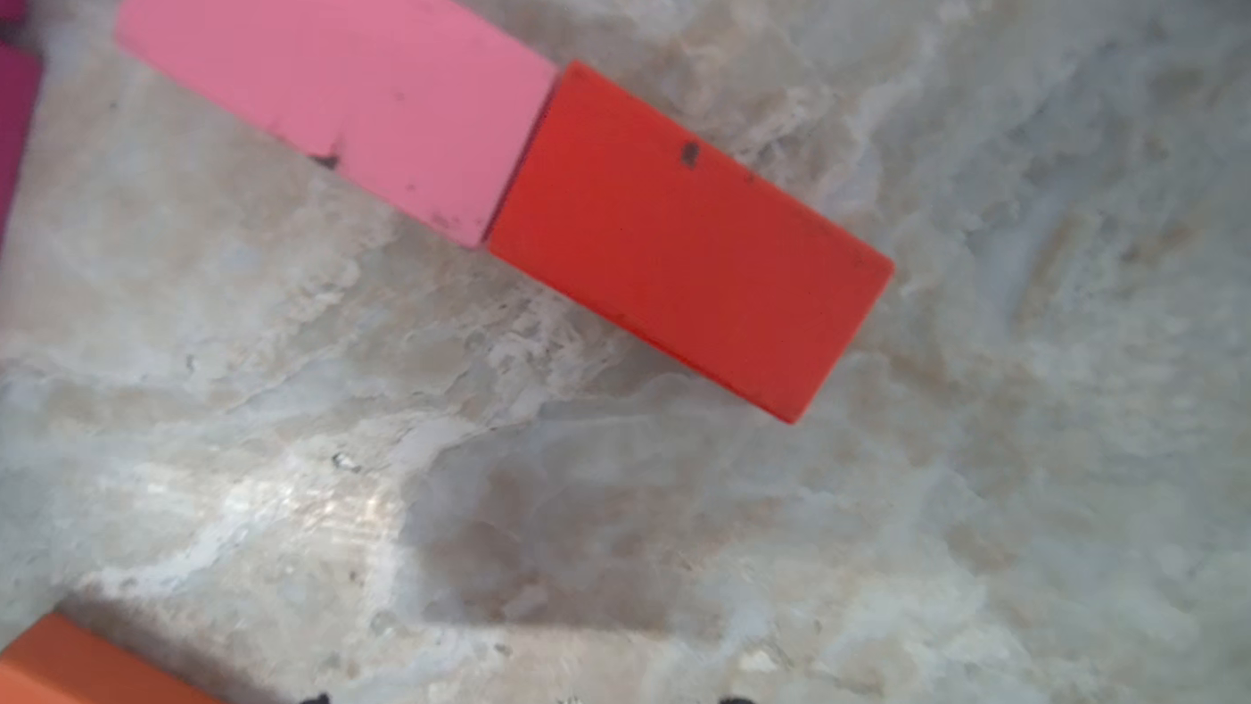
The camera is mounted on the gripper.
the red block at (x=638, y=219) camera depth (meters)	0.097
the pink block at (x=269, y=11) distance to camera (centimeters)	9.1
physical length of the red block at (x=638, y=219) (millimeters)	62
